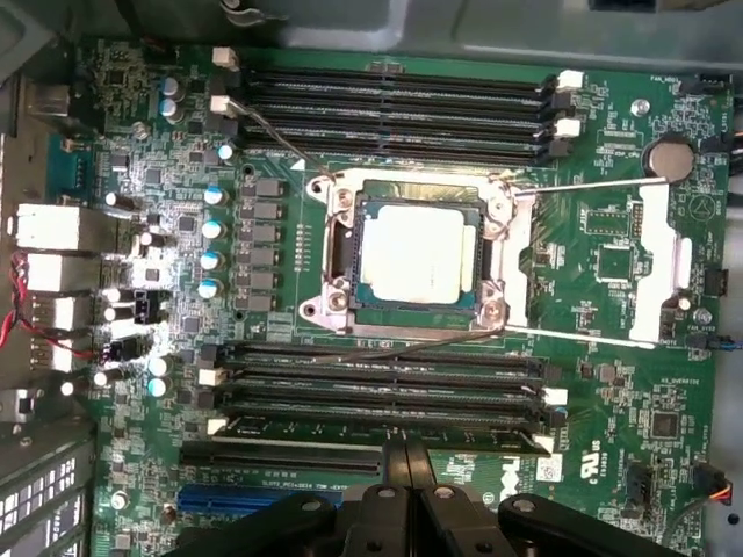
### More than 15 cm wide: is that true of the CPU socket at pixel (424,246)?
Nope

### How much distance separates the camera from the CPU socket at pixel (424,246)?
0.202 m, roughly.

